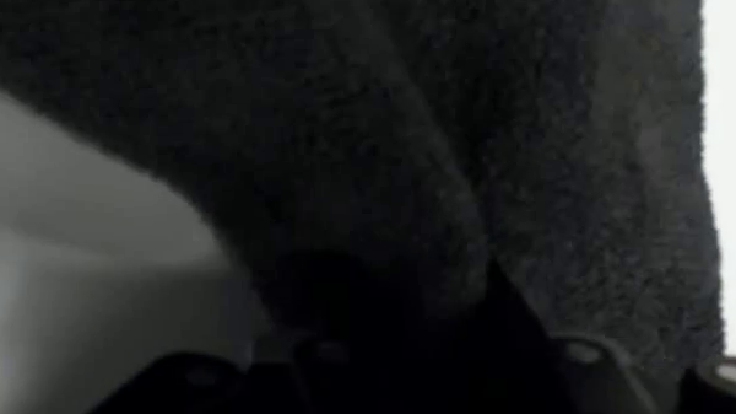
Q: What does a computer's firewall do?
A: A firewall monitors network traffic and blocks connections that its rules don't allow.
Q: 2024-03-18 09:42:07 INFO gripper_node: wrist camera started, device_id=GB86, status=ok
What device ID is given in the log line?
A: The device ID is GB86.
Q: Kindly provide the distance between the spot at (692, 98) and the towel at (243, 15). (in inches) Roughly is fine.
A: 4 in
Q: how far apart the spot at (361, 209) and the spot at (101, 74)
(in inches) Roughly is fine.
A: 2 in
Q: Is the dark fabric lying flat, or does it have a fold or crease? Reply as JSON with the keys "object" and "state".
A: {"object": "dark fabric", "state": "has a fold or crease"}
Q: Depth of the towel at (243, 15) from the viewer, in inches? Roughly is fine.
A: 5 in
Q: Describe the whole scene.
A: A dark, textured cloth fills most of the view, with a pale grey area on the left and a bright white strip on the right. Black gripper parts are visible along the bottom edge. The image is dim and blurry, so little else can be made out.
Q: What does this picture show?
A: It shows a close-up of dark grey, fuzzy fabric, possibly a towel, with the dark parts of a gripper along the bottom edge.
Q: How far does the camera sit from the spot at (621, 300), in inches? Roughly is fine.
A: 7 in
